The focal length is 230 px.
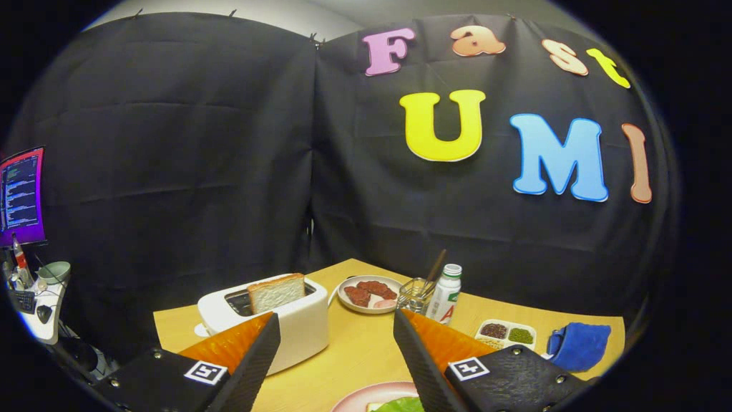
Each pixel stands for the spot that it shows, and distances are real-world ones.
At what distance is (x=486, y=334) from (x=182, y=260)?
1.015 meters

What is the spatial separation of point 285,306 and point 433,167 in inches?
27.87

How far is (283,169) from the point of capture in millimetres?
1019

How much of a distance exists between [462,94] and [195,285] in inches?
52.49

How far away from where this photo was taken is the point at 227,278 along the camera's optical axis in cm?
80.9

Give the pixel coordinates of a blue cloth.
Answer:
(579, 346)

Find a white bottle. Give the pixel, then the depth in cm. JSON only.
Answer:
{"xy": [445, 294], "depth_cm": 40.5}

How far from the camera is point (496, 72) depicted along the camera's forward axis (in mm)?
647

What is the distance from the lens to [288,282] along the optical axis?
331 millimetres

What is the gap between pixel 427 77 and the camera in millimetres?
812

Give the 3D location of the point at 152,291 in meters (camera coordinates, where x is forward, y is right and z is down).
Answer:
(0.545, -0.791, 0.356)

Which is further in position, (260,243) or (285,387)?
(260,243)

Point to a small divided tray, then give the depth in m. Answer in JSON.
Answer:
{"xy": [506, 333], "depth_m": 0.397}

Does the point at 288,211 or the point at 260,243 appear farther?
the point at 288,211

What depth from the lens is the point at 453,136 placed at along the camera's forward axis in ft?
2.527

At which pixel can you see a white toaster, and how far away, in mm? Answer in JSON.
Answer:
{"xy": [296, 322], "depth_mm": 299}

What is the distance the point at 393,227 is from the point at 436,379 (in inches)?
32.88

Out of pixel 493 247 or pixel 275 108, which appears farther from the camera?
pixel 275 108

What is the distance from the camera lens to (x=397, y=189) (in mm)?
889

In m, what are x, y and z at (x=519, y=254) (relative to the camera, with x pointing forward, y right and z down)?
(0.634, 0.510, 0.169)

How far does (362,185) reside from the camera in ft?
3.195
